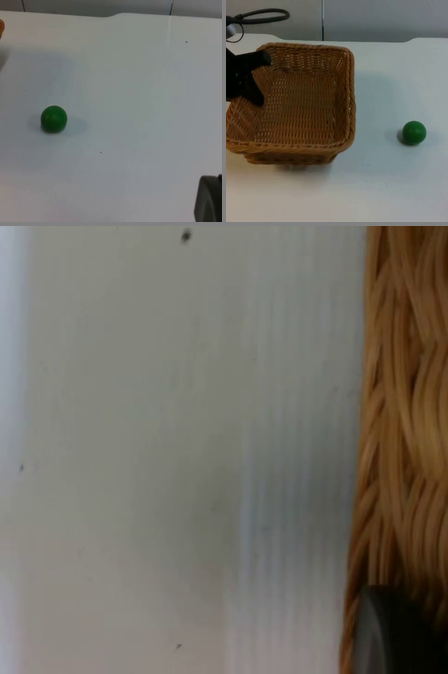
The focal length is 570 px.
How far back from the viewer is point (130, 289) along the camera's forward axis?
5.68 inches

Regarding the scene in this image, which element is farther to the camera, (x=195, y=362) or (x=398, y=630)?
(x=195, y=362)

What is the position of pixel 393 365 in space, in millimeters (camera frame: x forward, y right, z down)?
(140, 41, -20)

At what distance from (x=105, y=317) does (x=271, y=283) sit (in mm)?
44

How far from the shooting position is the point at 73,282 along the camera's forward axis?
0.14 meters

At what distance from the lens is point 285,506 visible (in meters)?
0.16

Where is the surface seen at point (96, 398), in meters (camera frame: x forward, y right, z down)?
(0.144, -0.032, -0.013)

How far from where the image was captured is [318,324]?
15.5 cm

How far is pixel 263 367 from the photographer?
15.3cm

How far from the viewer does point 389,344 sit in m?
0.14

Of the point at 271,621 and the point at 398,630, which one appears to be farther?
the point at 271,621

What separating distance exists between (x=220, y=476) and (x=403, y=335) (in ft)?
0.19

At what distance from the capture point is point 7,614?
0.14m

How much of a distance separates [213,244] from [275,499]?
2.71 inches

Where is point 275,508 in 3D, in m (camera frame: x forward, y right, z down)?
(0.156, 0.014, 0.016)

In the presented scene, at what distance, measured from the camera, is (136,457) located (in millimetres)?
148

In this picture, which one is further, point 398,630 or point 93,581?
point 93,581

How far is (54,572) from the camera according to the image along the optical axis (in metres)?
0.14

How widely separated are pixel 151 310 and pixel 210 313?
0.01 m

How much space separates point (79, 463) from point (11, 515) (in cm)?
2.1
